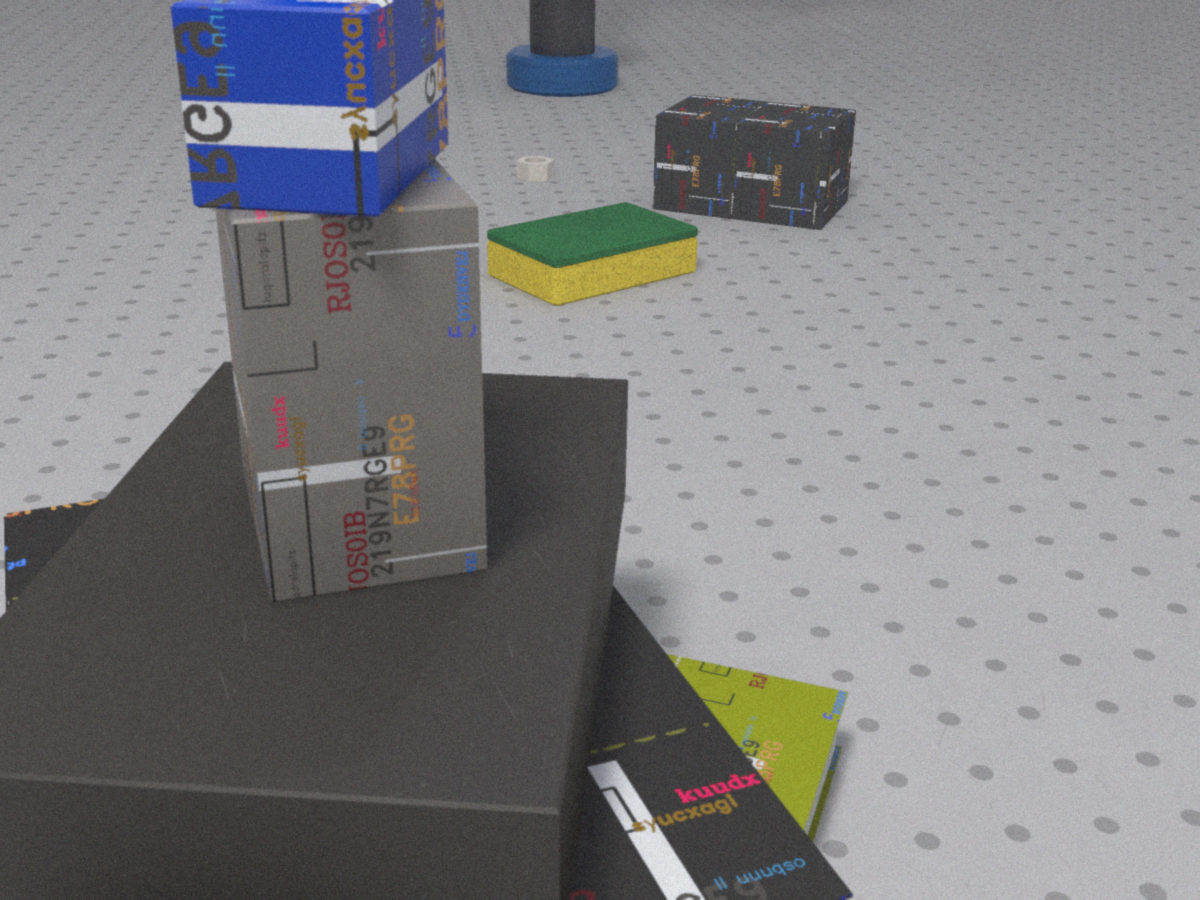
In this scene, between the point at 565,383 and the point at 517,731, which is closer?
the point at 517,731

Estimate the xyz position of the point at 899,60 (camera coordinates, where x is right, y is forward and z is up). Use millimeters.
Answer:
(340, 1556, 442)

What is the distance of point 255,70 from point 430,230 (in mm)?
48

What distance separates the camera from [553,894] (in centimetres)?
26.4

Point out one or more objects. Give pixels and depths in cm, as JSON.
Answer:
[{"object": "box", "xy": [310, 101], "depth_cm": 27.2}, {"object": "nut", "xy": [535, 168], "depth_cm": 104.6}]

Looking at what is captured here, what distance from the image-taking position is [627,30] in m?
1.72

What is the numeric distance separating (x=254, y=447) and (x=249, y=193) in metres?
0.06

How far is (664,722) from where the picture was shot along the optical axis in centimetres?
35.0

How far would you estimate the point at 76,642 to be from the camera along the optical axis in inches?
11.91

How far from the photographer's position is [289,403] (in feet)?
0.98

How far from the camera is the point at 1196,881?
381 mm

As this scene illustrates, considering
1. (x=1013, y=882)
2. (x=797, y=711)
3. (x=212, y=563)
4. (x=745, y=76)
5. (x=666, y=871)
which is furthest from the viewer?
(x=745, y=76)

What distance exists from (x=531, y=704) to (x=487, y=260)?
0.58 meters

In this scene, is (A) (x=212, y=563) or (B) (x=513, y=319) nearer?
(A) (x=212, y=563)

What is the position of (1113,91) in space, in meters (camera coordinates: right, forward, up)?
(0.527, 1.409, 0.368)

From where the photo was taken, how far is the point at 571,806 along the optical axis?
0.28 meters

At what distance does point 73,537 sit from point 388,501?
8.9cm

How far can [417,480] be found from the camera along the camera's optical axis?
12.44 inches
